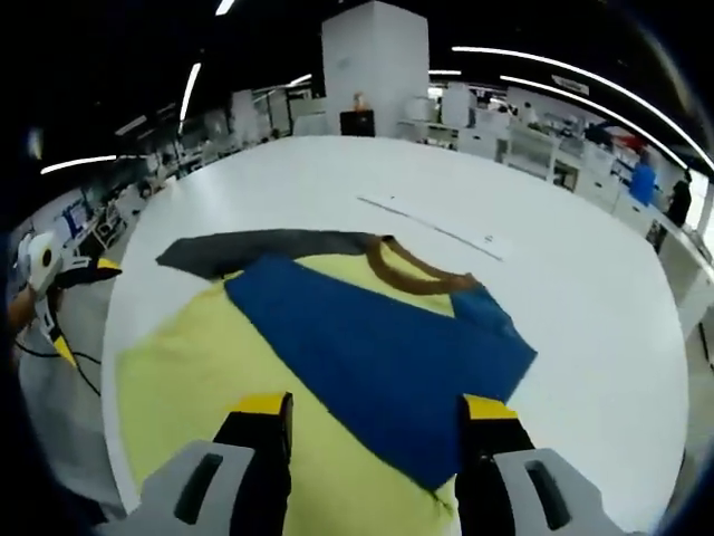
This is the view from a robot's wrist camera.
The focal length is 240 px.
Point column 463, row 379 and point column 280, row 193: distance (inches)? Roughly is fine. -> 21 in
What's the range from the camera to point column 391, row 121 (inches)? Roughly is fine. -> 90 in
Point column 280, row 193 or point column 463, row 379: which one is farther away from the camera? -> Point column 280, row 193
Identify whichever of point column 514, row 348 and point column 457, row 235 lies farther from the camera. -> Point column 457, row 235
